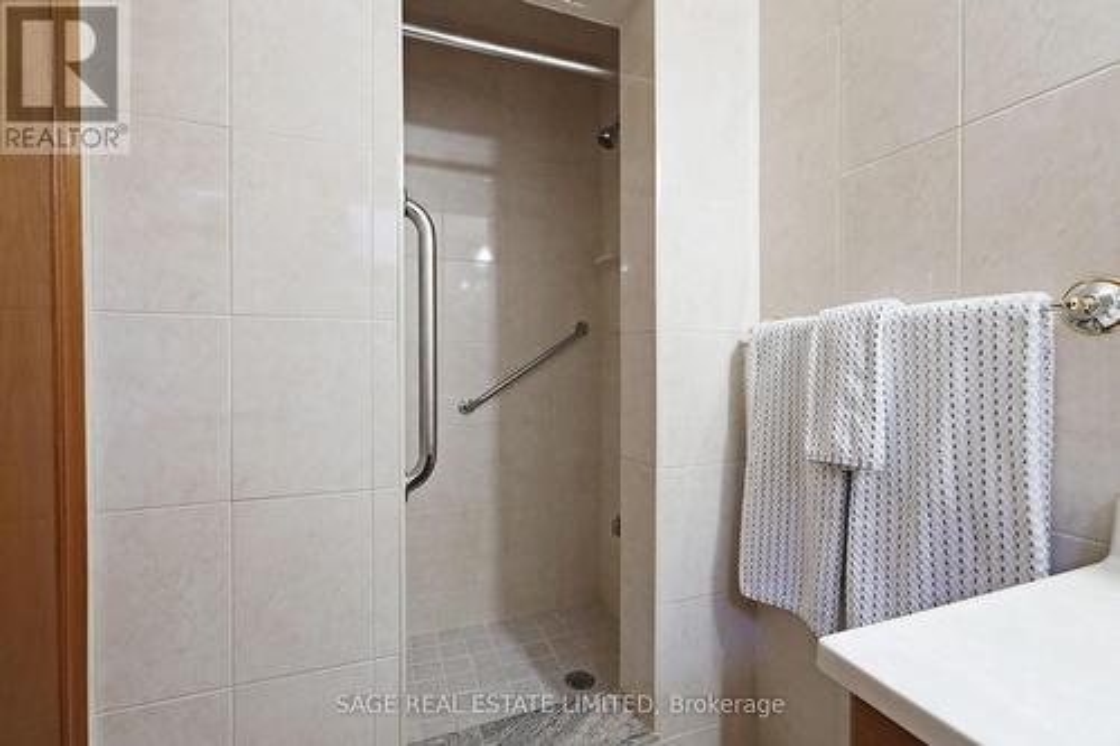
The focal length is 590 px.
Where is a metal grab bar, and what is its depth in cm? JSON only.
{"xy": [426, 348], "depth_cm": 117.4}
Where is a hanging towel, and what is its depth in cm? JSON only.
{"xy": [957, 460], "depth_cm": 86.0}
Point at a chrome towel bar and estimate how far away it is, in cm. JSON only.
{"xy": [525, 370], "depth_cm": 186.7}
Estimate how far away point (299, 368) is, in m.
0.964
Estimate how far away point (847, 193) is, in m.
1.076
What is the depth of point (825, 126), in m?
1.115
